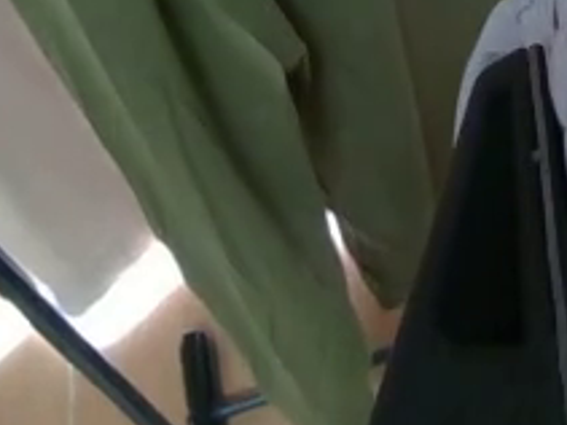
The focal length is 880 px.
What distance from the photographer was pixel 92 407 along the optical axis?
1.22 metres

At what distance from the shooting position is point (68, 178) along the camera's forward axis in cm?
103.2

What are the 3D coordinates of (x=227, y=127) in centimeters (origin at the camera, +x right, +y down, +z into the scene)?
(-2.3, -3.9, 41.1)

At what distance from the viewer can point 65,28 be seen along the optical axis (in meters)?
0.34

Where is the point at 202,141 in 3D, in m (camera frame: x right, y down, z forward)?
(-0.033, -0.032, 0.396)

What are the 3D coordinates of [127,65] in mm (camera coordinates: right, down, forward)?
(-58, -57, 355)

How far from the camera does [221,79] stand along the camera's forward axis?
1.290 ft

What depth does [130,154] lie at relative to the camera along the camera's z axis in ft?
1.31

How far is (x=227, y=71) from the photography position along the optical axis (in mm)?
391

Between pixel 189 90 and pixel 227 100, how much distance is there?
23 mm

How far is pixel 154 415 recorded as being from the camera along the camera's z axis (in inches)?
36.78

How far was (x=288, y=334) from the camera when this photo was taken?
20.57 inches

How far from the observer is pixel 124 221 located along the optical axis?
43.45 inches
